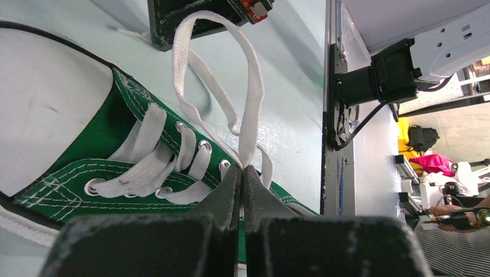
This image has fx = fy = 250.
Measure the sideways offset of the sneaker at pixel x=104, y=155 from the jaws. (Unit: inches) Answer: left by 2.5
